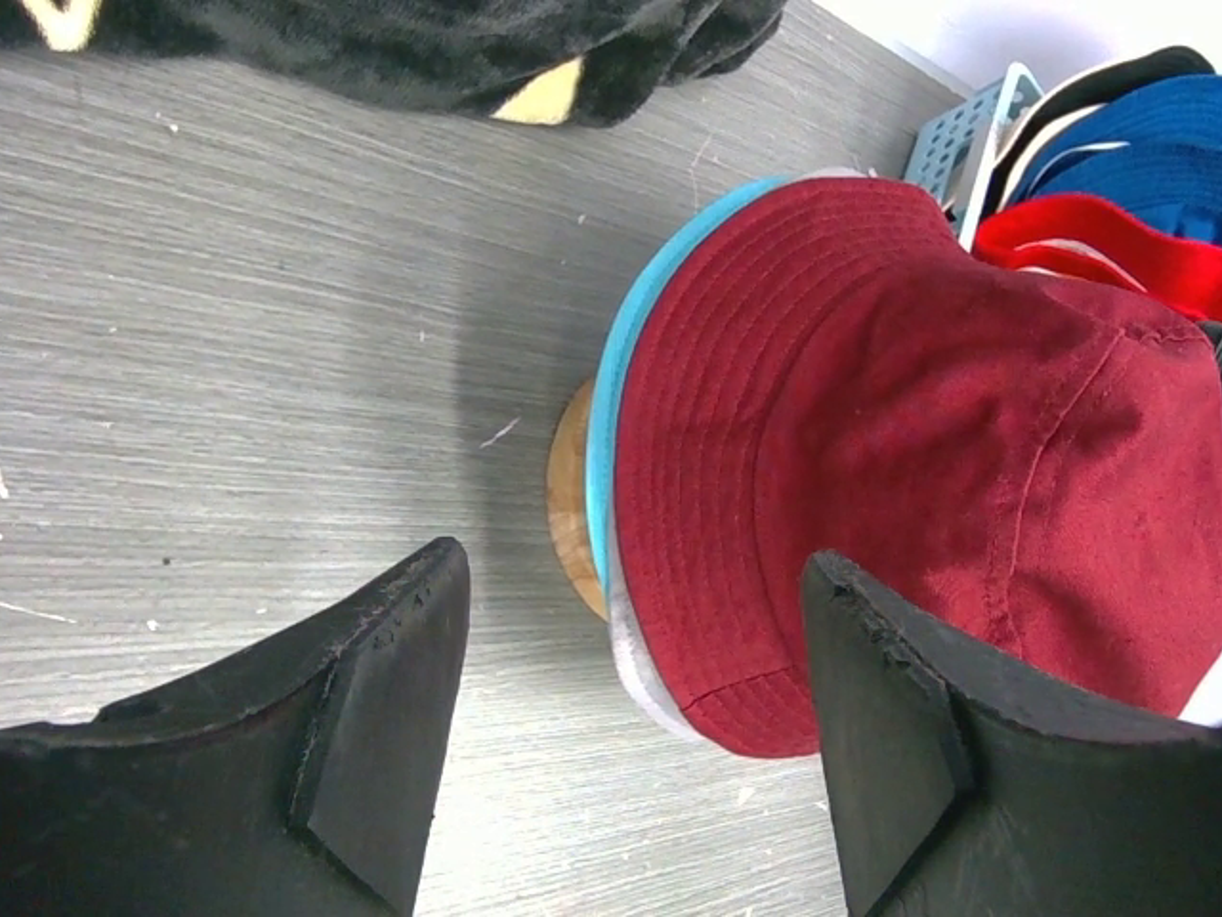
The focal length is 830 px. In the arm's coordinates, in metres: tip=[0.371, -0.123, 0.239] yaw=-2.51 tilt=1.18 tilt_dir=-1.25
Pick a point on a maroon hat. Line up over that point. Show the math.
Maroon hat: at (938, 415)
Spot straight below the gripper: (293, 599)
Gap right in the picture ≈ 0.112 m
Gap up in the picture ≈ 0.047 m
Picture right, in the arm's axes = (cos(yaw), sin(yaw)) = (cos(-2.51), sin(-2.51)) = (-0.807, -0.590)
Picture up, in the arm's axes = (-sin(yaw), cos(yaw)) = (0.590, -0.807)
Move = gap right · picture right + gap up · picture up = 0.112 · (-0.807, -0.590) + 0.047 · (0.590, -0.807) = (-0.063, -0.104) m
Target = tip + move = (0.371, -0.123) + (-0.063, -0.104) = (0.308, -0.227) m
Length of the move = √((-0.063)² + (-0.104)²) = 0.122 m
Lined up already (within 0.02 m)? 0.122 ≥ 0.02, so no
